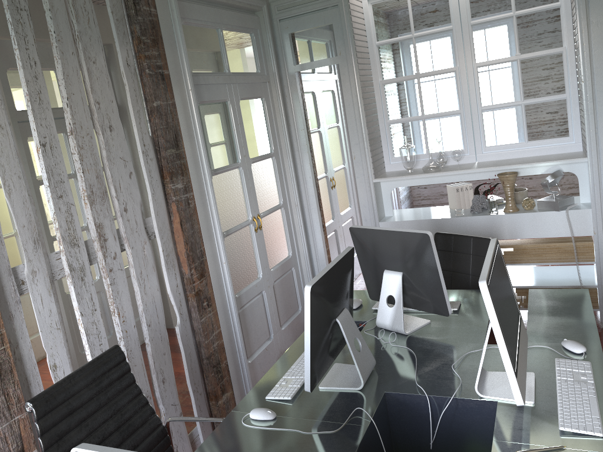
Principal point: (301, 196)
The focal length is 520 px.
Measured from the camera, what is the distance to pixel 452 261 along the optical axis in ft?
10.6

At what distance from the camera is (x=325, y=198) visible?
5.00 m

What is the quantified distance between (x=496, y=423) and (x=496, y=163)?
8.19 ft

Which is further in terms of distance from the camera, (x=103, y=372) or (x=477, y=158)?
(x=477, y=158)

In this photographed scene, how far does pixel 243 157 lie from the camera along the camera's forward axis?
145 inches

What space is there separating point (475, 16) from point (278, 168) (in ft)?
6.13

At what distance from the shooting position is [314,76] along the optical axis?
492 centimetres

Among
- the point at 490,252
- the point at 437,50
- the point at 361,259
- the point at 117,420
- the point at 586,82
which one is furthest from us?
the point at 437,50

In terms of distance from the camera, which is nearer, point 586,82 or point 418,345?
point 418,345

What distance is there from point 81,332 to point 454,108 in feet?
10.1

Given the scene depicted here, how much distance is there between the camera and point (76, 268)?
232 cm

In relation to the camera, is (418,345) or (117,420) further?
(418,345)

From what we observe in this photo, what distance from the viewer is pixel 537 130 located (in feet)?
12.7

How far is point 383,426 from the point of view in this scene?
1906 mm

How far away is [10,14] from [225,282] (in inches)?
72.9

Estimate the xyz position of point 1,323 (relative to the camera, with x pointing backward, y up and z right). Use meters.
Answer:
(-1.94, -0.47, -1.12)

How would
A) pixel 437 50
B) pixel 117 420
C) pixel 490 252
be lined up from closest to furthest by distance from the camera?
pixel 490 252 → pixel 117 420 → pixel 437 50

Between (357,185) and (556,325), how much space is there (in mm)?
2117

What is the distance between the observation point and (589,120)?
339cm

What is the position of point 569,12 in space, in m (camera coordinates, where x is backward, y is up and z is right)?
(-3.60, 1.27, 1.85)

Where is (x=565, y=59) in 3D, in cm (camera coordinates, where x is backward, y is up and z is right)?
(-368, 97, 186)

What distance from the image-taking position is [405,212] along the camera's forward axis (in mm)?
4335

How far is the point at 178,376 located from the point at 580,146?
3.42m
